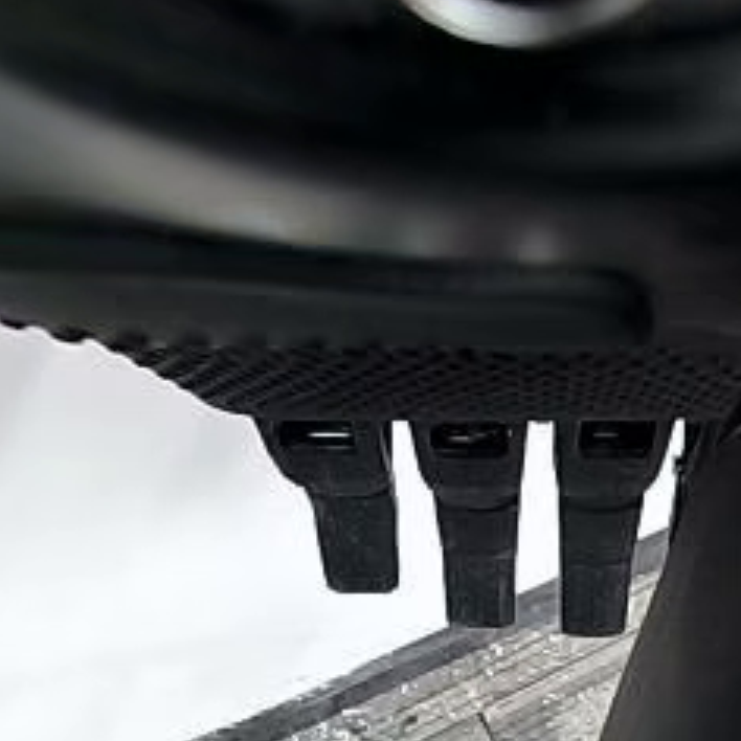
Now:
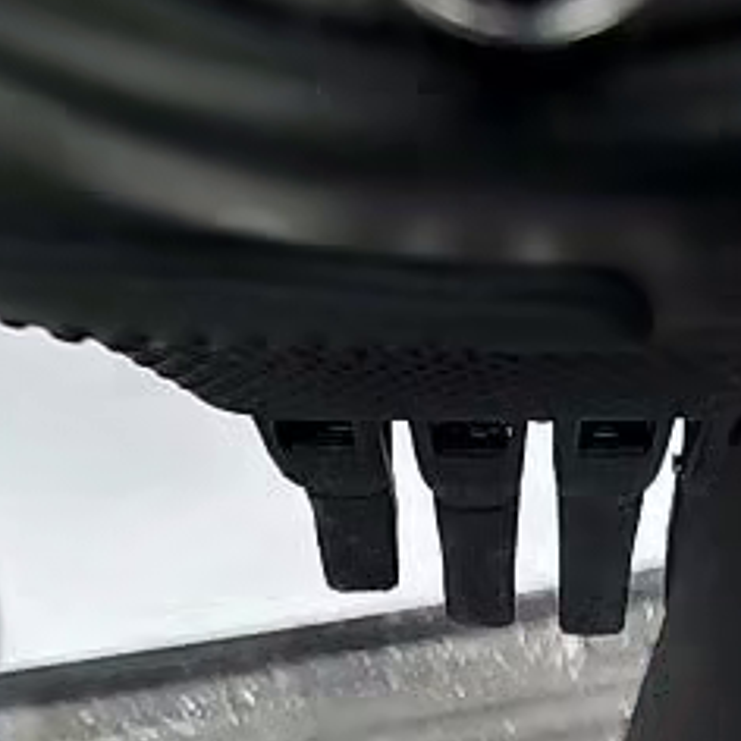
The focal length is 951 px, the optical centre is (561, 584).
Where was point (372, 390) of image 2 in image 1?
on the gripper
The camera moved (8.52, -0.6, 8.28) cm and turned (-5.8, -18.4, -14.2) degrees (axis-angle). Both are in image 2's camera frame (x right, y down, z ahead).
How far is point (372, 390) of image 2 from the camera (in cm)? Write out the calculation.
Same point in image 1: it moves with the camera, so can't triangulate
Depth by eye ≈ 9.0 cm
